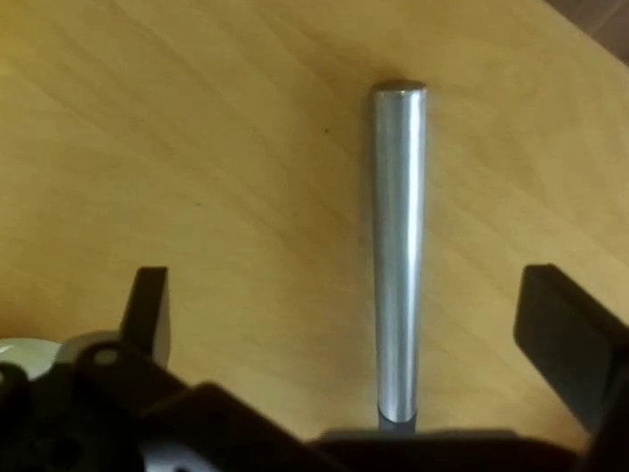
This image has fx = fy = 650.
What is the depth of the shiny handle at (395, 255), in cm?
27.7
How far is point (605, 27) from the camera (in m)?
0.971
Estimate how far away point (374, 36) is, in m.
0.260
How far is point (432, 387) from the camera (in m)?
0.338
